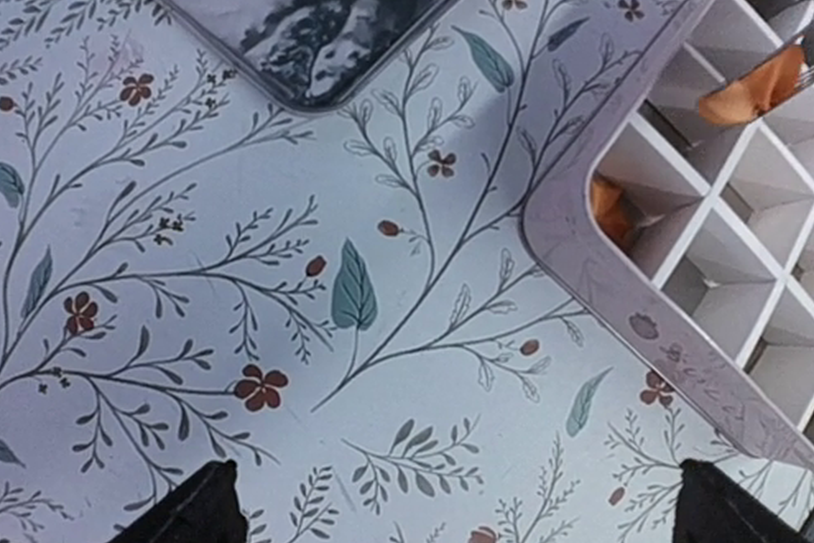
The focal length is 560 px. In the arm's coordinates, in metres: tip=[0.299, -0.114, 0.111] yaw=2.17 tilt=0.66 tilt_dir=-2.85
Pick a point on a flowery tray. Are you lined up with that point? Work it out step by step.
Flowery tray: at (767, 287)
Going straight down, the gripper lands at: (391, 407)
Error right in the image ≈ 0.136 m
Error up in the image ≈ 0.041 m
Image right, in the arm's axes = (cos(yaw), sin(yaw)) = (cos(2.17), sin(2.17)) = (-0.564, 0.826)
Image up, in the arm's axes = (-sin(yaw), cos(yaw)) = (-0.826, -0.564)
Move = error right × image right + error up × image up = 0.136 × (-0.564, 0.826) + 0.041 × (-0.826, -0.564) = (-0.111, 0.089) m
Target = tip + move = (0.299, -0.114) + (-0.111, 0.089) = (0.188, -0.025) m
Length of the move = √((-0.111)² + 0.089²) = 0.142 m
Lined up (within 0.02 m)? 0.142 ≥ 0.02, so no
